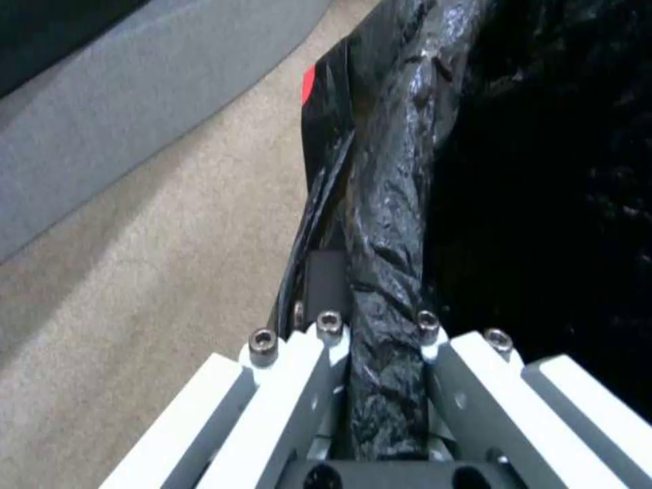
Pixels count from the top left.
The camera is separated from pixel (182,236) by 0.521 m.
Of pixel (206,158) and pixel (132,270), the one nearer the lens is pixel (132,270).
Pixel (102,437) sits 0.386 m from the camera.
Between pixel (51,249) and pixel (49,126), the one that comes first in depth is pixel (49,126).
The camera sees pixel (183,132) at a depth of 0.597 m.
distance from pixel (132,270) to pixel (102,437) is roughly 0.171 m
